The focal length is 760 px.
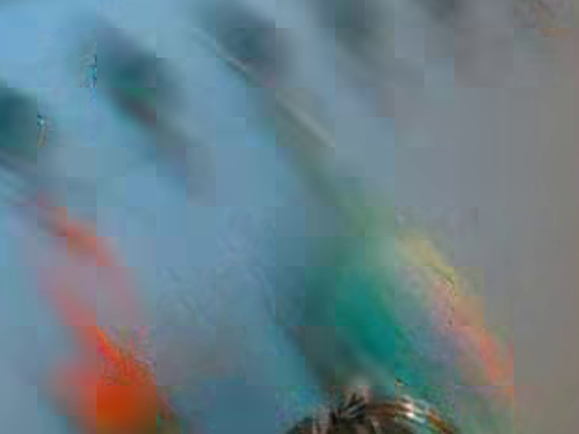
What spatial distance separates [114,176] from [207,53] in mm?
52

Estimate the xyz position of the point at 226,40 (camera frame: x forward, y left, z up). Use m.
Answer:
(0.251, 0.021, 0.057)

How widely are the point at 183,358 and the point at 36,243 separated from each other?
5.6 cm

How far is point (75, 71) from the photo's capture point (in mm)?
226

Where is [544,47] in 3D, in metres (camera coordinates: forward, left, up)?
(0.323, -0.102, 0.067)

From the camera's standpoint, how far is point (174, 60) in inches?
9.51

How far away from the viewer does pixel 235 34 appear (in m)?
0.252

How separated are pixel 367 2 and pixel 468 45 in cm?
4.7

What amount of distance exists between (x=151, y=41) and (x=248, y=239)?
6.9cm

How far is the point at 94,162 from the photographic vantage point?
22.5cm

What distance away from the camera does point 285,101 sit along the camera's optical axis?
10.17 inches

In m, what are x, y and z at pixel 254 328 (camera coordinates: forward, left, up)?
(0.240, 0.012, -0.036)

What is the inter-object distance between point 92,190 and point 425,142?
12.6 cm

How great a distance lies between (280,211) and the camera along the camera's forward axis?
25.1 centimetres

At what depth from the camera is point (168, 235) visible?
0.232 m

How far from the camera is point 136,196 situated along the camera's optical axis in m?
0.230

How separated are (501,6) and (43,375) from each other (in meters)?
0.224

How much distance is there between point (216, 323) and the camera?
234 mm
